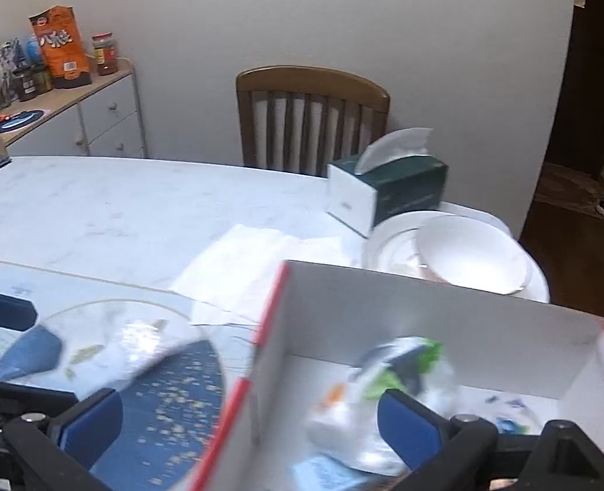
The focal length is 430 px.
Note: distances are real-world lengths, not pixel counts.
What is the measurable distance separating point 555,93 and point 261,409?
3.960 feet

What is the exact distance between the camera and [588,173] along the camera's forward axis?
2.599 m

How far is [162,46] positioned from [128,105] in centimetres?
21.9

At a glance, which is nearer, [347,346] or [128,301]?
[347,346]

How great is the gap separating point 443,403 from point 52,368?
0.350m

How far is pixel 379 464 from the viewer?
0.255m

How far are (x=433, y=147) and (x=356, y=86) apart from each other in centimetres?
30.6

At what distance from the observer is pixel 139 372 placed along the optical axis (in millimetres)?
365

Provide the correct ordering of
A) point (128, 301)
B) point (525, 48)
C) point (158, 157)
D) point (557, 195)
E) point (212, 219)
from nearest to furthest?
point (128, 301)
point (212, 219)
point (525, 48)
point (158, 157)
point (557, 195)

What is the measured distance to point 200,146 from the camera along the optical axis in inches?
54.89

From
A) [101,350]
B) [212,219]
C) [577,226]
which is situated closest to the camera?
[101,350]

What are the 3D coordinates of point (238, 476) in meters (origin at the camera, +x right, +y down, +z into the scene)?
(-0.040, 0.154, 0.263)

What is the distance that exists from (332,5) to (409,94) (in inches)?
12.77

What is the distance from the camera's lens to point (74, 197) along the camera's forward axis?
0.620 metres

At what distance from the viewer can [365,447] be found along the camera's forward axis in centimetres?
25.8

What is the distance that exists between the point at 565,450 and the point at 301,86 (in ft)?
3.963

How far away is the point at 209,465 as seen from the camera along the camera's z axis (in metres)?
0.195

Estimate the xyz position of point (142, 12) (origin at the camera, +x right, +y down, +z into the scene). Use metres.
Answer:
(-0.460, -0.729, 1.142)

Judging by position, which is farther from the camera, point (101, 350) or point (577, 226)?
point (577, 226)

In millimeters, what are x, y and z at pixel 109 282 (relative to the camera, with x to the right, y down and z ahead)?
(-218, 39, 463)

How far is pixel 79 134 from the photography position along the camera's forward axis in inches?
41.22

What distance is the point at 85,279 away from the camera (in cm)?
46.6

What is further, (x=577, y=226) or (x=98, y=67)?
(x=577, y=226)
